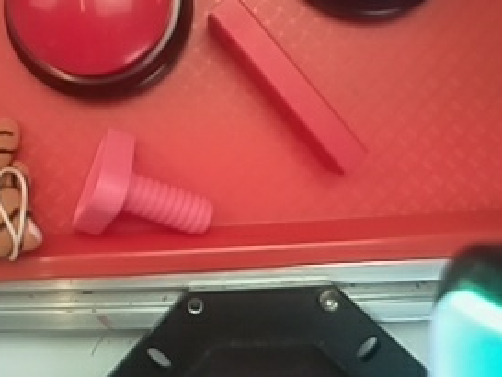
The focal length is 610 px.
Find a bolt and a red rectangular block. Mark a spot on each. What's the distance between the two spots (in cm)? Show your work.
Bolt: at (135, 192), depth ≈ 25.7 cm
Red rectangular block: at (285, 85), depth ≈ 25.8 cm
Gap in the image plane ≈ 7.8 cm
Depth gap = 25.8 − 25.7 = 0.1 cm
Total distance = √(gap in the image plane² + depth gap²) = √(7.8² + 0.1²) = 7.8 cm
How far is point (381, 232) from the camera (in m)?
0.277
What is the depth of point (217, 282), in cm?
27.2
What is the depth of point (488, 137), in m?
0.293
